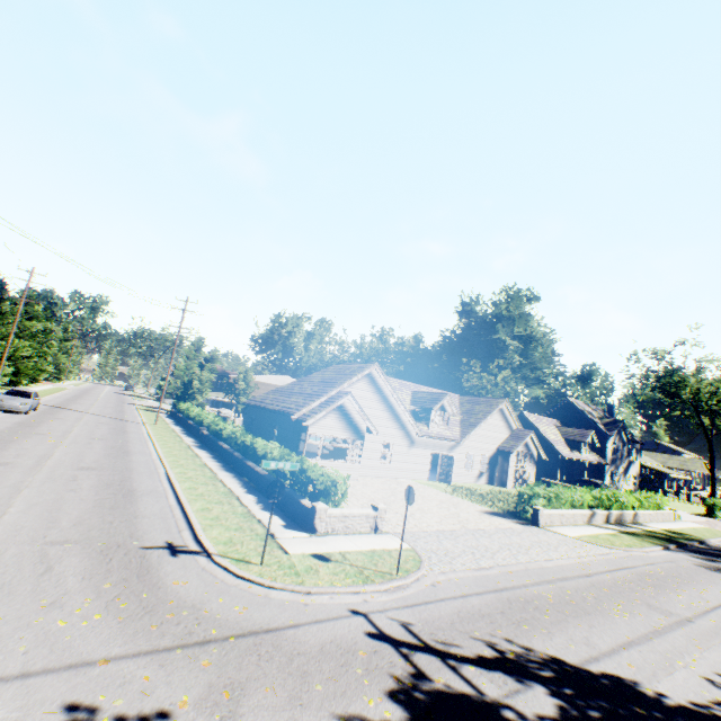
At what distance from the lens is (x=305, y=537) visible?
11125 millimetres

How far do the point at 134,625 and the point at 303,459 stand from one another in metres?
10.5

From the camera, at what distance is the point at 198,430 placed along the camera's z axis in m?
29.2

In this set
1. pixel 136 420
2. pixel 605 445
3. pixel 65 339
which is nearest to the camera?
pixel 136 420

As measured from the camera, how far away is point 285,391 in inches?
1096

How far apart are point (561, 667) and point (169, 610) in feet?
24.6

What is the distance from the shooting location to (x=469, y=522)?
17156mm

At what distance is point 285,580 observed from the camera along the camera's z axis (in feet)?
27.0

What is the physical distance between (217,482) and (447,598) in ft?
35.9

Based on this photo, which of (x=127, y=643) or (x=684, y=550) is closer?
(x=127, y=643)

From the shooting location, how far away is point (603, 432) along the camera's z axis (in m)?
45.1

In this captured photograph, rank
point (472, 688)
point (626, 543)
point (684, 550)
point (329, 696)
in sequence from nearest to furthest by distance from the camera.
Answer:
point (329, 696), point (472, 688), point (626, 543), point (684, 550)

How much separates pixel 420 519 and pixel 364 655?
10290 millimetres

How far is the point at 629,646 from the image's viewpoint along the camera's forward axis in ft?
26.8

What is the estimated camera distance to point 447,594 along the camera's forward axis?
361 inches

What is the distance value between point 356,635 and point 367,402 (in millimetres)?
18485

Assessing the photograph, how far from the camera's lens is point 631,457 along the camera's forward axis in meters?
49.5

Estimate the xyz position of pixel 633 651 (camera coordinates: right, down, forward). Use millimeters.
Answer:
(6042, 6440, 7973)

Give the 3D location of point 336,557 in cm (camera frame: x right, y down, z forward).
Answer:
(-68, 549, 1007)

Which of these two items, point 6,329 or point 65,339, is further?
point 65,339

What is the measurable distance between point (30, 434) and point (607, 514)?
112 feet

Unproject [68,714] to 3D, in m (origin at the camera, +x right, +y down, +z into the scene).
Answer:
(-3.47, 4.21, 4.28)

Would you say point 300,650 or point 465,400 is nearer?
point 300,650
